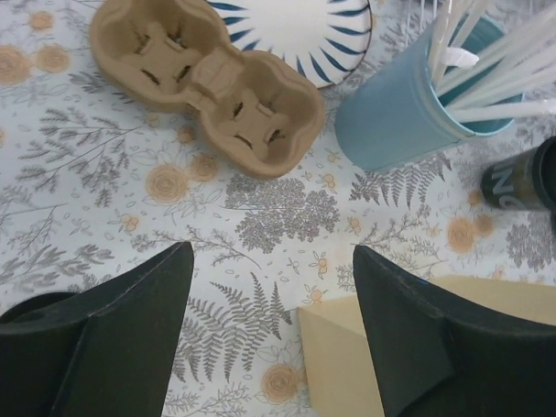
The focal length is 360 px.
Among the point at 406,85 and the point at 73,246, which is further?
the point at 73,246

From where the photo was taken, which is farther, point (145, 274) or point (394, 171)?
point (394, 171)

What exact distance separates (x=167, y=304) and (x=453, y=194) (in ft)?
1.449

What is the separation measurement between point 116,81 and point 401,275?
0.289 metres

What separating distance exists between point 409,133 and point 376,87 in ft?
0.188

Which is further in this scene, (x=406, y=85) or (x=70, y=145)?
(x=70, y=145)

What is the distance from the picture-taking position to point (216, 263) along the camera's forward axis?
36.9cm

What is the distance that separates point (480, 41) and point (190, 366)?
15.89 inches

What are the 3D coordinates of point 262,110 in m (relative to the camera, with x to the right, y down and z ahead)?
(-0.016, -0.101, 0.371)

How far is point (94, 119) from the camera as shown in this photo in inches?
13.69

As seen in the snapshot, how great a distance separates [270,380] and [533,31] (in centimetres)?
39.6

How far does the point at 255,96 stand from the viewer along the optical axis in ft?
1.218

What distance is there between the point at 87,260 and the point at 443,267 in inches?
15.93

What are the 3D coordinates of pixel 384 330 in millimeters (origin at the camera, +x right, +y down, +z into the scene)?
(31, 36, 106)

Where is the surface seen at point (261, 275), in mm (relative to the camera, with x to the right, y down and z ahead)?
(-17, 71, 381)

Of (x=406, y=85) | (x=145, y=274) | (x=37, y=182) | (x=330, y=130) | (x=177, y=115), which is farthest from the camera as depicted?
(x=330, y=130)

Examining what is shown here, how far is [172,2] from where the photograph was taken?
320 millimetres

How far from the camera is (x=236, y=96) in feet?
1.164

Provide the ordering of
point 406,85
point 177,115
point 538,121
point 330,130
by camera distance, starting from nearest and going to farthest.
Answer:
point 406,85
point 177,115
point 330,130
point 538,121

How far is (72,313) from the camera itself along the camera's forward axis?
76mm

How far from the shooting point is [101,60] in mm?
293

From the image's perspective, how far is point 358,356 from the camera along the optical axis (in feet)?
0.871

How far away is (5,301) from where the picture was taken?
31.1 centimetres
